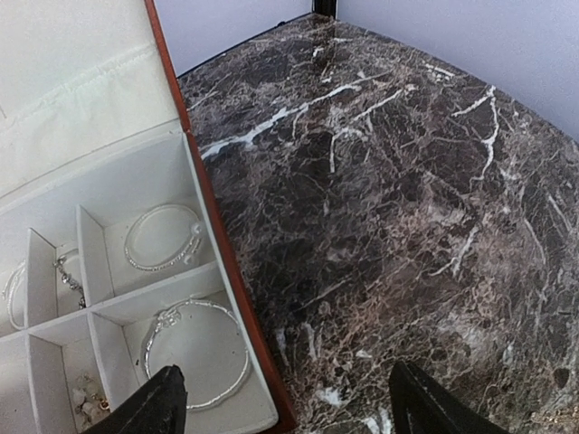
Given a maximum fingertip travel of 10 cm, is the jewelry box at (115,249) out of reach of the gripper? Yep.
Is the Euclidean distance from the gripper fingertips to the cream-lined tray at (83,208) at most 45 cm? Yep.
